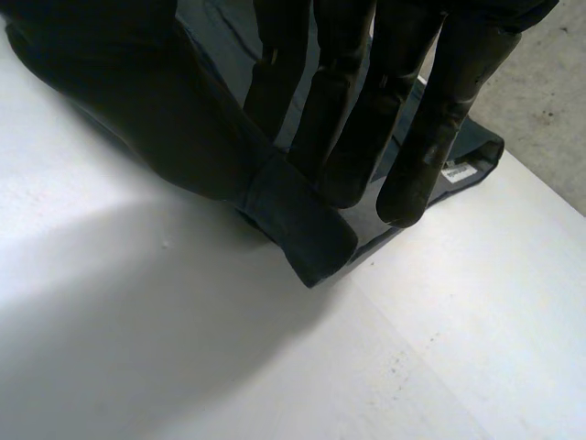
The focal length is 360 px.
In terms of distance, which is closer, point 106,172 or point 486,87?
point 106,172

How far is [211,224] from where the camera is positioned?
0.17 metres

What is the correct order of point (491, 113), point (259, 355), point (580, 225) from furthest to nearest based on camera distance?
point (491, 113) > point (580, 225) > point (259, 355)

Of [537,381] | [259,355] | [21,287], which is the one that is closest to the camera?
[21,287]

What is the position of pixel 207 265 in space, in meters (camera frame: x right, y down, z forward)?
(-0.034, 0.020, 0.149)

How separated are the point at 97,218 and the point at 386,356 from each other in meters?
0.14

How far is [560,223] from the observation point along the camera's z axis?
18.22 inches

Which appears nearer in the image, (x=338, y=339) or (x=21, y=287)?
(x=21, y=287)

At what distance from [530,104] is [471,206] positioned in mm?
350

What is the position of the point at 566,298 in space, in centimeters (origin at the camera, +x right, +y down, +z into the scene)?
(24.1, 7.1, 31.1)

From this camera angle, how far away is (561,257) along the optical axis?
0.38m

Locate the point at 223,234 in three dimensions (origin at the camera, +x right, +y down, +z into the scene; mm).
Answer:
(-30, 8, 164)

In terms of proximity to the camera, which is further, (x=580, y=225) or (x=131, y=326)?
(x=580, y=225)

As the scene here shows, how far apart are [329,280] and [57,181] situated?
0.415 ft

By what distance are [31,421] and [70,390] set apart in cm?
1.0

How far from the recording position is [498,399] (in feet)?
0.60

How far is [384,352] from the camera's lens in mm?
165

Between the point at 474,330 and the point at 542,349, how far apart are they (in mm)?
66

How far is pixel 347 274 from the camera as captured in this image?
189 mm

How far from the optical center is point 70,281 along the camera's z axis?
0.12 meters

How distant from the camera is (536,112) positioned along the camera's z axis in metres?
0.56

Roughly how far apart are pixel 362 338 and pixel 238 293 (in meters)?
0.06

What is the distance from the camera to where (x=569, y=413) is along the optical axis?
0.21 meters
